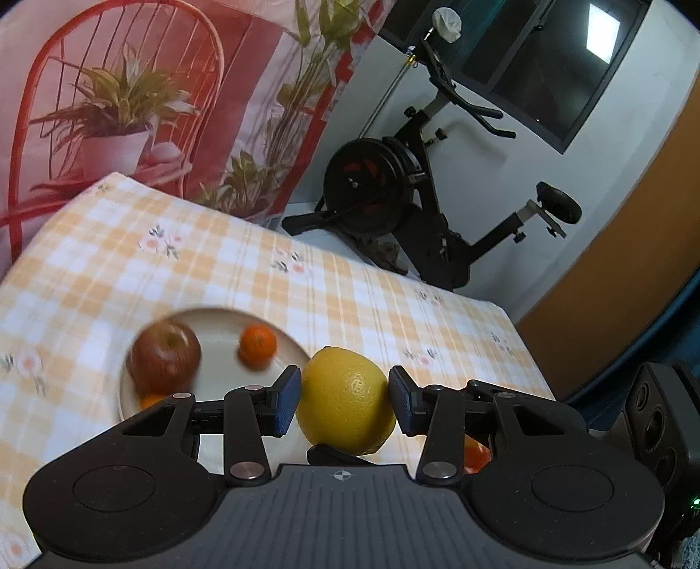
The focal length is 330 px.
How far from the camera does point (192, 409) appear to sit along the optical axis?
3.37 inches

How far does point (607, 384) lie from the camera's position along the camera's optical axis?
75.0cm

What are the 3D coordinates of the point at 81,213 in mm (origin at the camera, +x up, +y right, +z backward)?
(116, -365, -337)

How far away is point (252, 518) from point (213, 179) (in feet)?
2.712

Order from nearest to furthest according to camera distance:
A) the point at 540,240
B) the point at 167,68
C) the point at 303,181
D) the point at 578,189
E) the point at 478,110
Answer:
the point at 167,68
the point at 478,110
the point at 578,189
the point at 540,240
the point at 303,181

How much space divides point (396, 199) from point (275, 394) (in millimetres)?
1373

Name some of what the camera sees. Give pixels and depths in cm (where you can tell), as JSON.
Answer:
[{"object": "plate", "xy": [219, 385]}, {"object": "tabletop", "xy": [210, 262], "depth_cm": 40.5}]

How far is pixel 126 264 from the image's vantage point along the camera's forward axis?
0.329 metres

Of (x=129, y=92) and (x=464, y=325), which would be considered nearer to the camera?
(x=129, y=92)

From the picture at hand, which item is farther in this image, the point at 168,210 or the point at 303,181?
the point at 303,181

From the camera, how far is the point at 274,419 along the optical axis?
0.320ft

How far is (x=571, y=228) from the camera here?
1.181 meters

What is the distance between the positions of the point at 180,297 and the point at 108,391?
144mm

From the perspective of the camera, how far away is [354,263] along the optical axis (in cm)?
57.4

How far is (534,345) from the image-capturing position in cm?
90.6

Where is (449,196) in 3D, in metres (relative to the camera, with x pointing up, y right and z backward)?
(0.493, 0.530, -1.505)

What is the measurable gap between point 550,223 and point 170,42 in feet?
4.200

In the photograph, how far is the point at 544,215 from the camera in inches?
41.19
